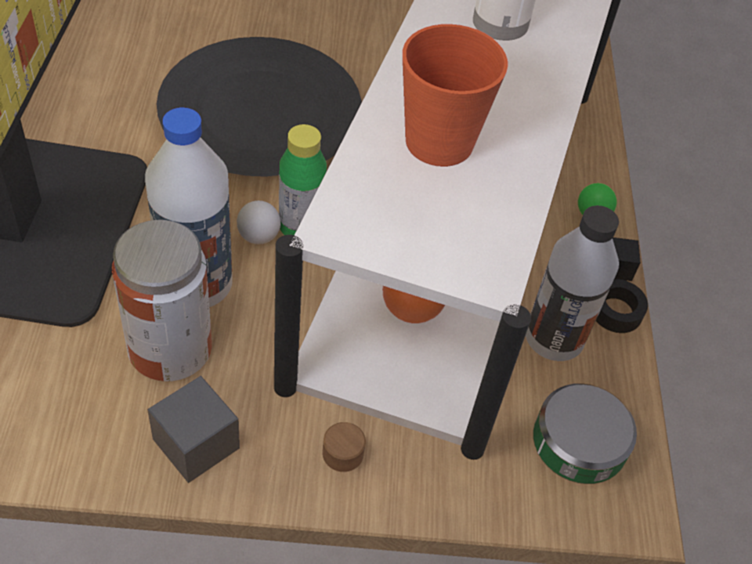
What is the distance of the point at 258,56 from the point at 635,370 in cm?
55.4

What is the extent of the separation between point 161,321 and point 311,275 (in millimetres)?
203

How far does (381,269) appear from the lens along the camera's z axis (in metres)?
0.745

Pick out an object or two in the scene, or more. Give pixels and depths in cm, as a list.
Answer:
- bottle [193, 194]: 83.6 cm
- can [584, 433]: 86.5 cm

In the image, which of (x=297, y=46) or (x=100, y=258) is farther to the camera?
(x=297, y=46)

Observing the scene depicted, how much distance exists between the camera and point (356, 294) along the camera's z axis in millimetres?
964

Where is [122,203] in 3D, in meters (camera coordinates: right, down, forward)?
(-0.253, -0.079, 1.012)

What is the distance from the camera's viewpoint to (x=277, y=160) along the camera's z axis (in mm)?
1065

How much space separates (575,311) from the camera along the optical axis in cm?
89.0

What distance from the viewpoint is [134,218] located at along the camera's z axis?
1.014 m

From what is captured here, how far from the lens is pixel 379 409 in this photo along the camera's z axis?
888 millimetres

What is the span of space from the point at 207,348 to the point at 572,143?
488mm

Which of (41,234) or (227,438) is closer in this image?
(227,438)

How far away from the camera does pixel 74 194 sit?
3.325ft

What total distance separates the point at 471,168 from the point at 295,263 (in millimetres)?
170

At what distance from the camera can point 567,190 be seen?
3.576ft

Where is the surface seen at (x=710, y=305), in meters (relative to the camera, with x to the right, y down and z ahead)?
(0.635, 0.045, 1.920)

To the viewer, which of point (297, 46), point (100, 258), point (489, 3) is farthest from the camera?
point (297, 46)
